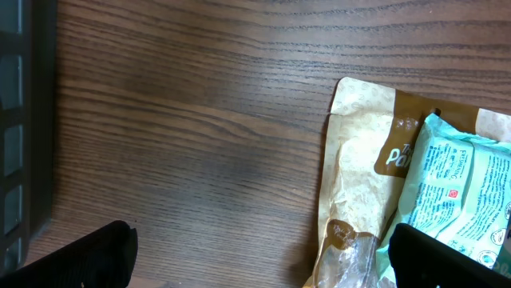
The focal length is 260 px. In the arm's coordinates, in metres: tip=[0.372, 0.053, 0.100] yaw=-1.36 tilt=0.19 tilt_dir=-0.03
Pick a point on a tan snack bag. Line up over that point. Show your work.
Tan snack bag: pixel (378, 115)
Going straight down, the gripper lands at: (248, 151)
Gap right in the picture ≈ 0.095 m
Gap up in the picture ≈ 0.029 m
Picture right, in the arm's axes = (cos(yaw), sin(yaw)) = (cos(-1.36), sin(-1.36)) = (0.209, -0.978)
Picture up, in the arm's axes = (-sin(yaw), cos(yaw)) = (0.978, 0.209)
Move = gap right × picture right + gap up × picture up = 0.095 × (0.209, -0.978) + 0.029 × (0.978, 0.209) = (0.048, -0.087) m
Target = tip + move = (0.372, 0.053) + (0.048, -0.087) = (0.420, -0.034) m
Distance to move = √(0.048² + (-0.087)²) = 0.099 m
Lined up before the move (within 0.02 m)? 0.099 ≥ 0.02, so no
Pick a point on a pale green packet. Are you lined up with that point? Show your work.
Pale green packet: pixel (455, 200)
Going straight down, the gripper lands at: (248, 151)
Gap right in the picture ≈ 0.140 m
Gap up in the picture ≈ -0.024 m
Picture right, in the arm's axes = (cos(yaw), sin(yaw)) = (cos(-1.36), sin(-1.36)) = (0.209, -0.978)
Picture up, in the arm's axes = (-sin(yaw), cos(yaw)) = (0.978, 0.209)
Move = gap right × picture right + gap up × picture up = 0.140 × (0.209, -0.978) + (-0.024) × (0.978, 0.209) = (0.006, -0.142) m
Target = tip + move = (0.372, 0.053) + (0.006, -0.142) = (0.378, -0.089) m
Distance to move = √(0.006² + (-0.142)²) = 0.142 m
Lined up (within 0.02 m)? 0.142 ≥ 0.02, so no
